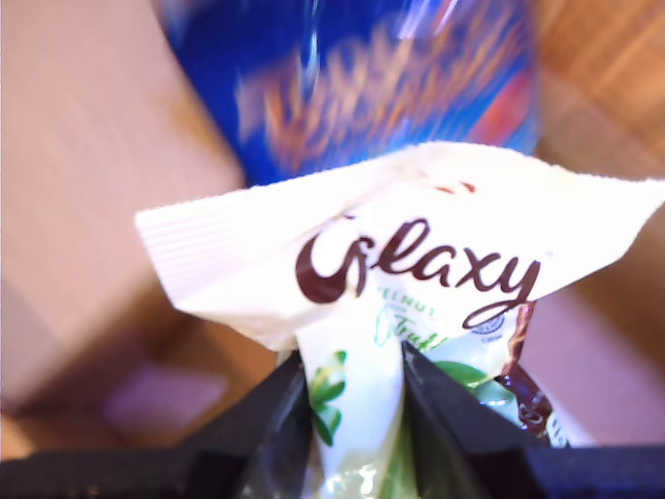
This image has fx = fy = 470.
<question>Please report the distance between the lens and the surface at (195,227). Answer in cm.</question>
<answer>9.2 cm</answer>
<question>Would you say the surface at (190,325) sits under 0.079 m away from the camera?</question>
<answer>no</answer>
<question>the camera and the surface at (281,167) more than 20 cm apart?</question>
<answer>no</answer>
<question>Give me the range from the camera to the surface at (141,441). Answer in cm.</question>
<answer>18.1 cm</answer>
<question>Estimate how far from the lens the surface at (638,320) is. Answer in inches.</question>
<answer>8.0 in</answer>
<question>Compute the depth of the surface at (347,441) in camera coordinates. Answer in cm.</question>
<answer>9.7 cm</answer>
